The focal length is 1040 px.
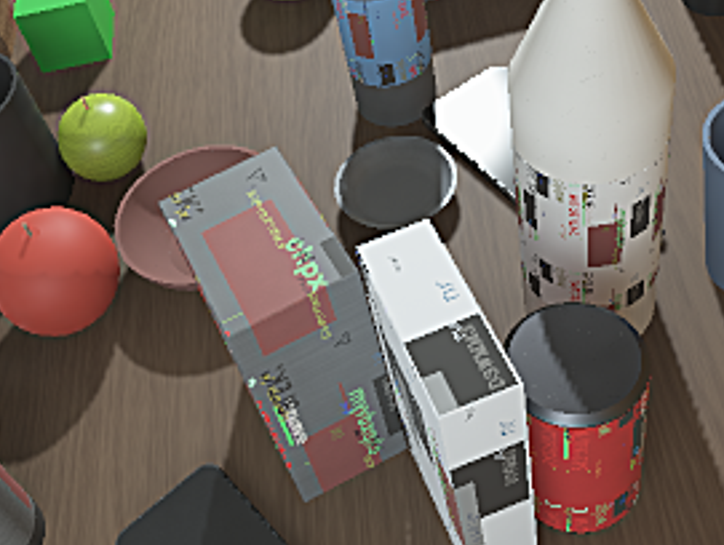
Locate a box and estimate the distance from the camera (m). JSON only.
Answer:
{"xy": [458, 402], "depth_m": 0.402}

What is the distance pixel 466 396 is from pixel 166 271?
34.2 centimetres

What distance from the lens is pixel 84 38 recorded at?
835 millimetres

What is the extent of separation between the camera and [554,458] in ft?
1.61

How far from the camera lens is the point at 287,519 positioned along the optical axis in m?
0.58

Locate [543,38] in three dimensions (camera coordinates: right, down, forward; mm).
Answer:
(80, -103, 463)

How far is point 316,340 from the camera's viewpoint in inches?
19.15

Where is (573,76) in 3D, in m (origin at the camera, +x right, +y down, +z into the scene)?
(0.092, -0.086, 0.460)

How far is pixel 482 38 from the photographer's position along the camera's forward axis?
2.602 feet

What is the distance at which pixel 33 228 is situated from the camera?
64.3 cm

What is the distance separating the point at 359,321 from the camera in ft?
1.61

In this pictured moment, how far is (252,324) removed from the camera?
1.499 ft
